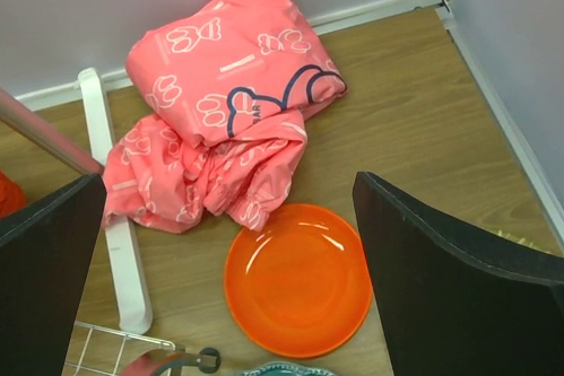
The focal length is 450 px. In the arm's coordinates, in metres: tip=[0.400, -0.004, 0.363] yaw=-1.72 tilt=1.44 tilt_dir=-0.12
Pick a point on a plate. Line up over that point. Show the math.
Plate: at (297, 282)
Going straight down, the gripper lands at: (314, 327)
Offset right in the picture: about -0.014 m
Offset up in the picture: about 0.043 m
Picture right, in the arm's axes = (cos(yaw), sin(yaw)) = (cos(-1.72), sin(-1.72)) = (-0.149, -0.989)
Picture up, in the arm's axes = (-sin(yaw), cos(yaw)) = (0.989, -0.149)
Move = offset right * picture right + offset up * picture up = -0.014 * (-0.149, -0.989) + 0.043 * (0.989, -0.149) = (0.045, 0.007) m
Goal = tip + move = (0.400, -0.004) + (0.045, 0.007) = (0.445, 0.003) m
Length of the move = sqrt(0.045^2 + 0.007^2) = 0.046 m
Lined up before the move (within 0.02 m)? 0.046 >= 0.02, so no
